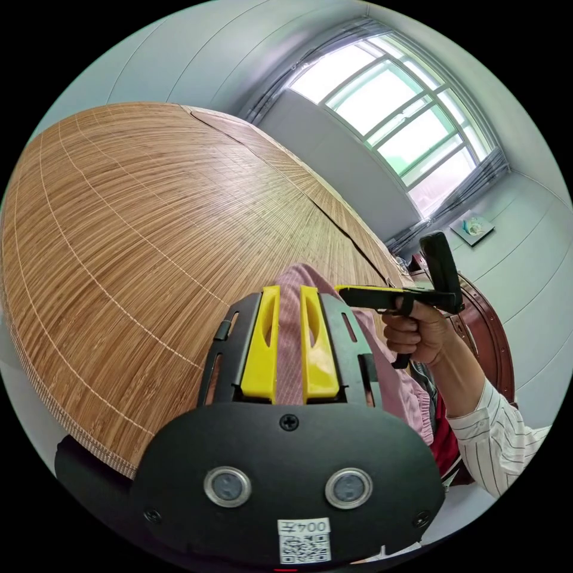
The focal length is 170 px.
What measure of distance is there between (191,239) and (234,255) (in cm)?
6.4

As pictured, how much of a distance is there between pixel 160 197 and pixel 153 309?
0.183 m

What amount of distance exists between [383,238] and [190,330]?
262.5cm

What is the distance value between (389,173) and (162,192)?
2.478 m

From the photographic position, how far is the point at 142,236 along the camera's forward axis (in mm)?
147

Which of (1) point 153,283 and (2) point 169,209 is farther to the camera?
(2) point 169,209

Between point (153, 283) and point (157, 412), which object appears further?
point (153, 283)

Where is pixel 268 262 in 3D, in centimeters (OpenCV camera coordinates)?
(-3.2, -4.6, 27.1)

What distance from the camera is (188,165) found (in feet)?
0.873

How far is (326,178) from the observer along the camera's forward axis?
5.964 ft

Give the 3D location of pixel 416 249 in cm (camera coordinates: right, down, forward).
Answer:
(191.5, -62.7, 203.3)

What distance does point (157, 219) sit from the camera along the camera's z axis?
0.557ft

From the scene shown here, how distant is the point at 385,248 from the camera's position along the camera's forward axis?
151.7cm

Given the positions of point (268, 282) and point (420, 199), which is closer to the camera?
point (268, 282)

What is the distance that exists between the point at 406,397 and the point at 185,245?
546mm

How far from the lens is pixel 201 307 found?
0.163 metres

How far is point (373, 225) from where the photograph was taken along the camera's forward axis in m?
2.068

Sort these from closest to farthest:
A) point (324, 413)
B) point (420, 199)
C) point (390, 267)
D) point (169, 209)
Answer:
point (324, 413)
point (169, 209)
point (390, 267)
point (420, 199)

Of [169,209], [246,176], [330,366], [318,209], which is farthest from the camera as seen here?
[318,209]

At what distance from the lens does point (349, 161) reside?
164.1 cm

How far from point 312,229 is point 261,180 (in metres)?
0.217

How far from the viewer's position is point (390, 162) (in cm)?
158.6

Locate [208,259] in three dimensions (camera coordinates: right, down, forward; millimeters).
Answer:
(-100, -41, 198)
